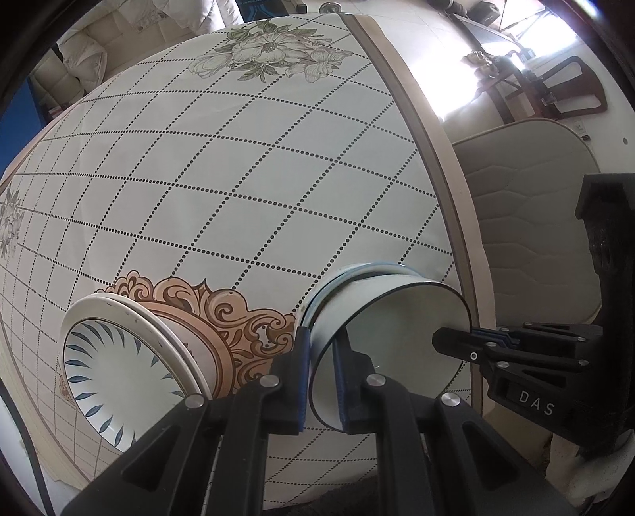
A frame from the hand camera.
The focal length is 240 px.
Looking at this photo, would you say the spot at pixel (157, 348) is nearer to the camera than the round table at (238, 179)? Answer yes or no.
yes

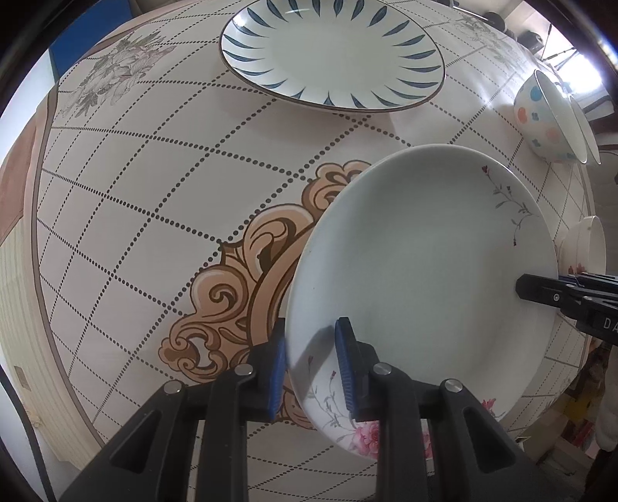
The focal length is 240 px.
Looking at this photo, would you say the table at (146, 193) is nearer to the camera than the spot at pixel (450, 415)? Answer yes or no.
no

